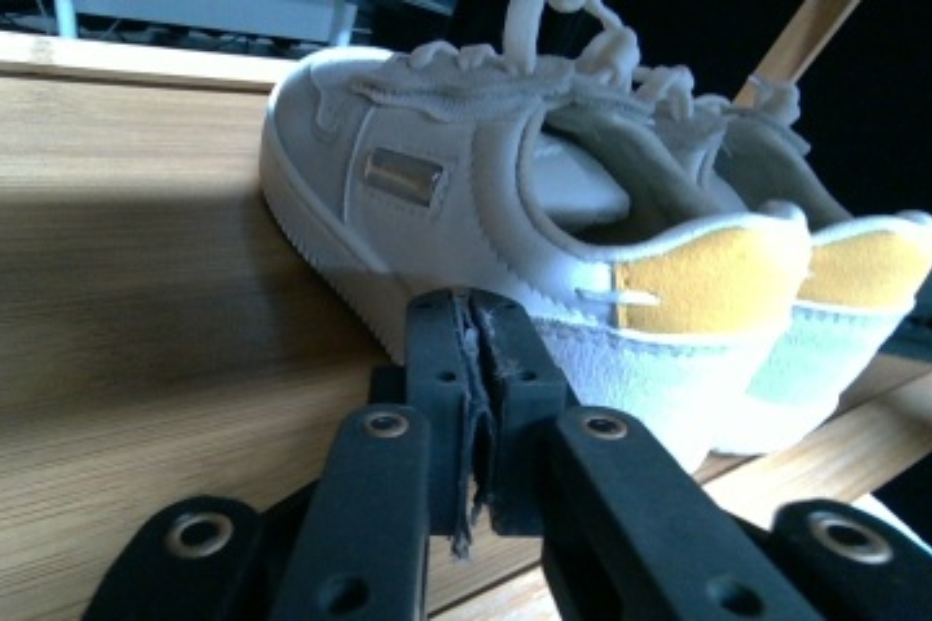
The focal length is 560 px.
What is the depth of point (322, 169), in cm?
13.7
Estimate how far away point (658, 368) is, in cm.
10.2
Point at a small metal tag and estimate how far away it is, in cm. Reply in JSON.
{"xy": [405, 177], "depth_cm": 12.0}
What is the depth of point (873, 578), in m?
0.049
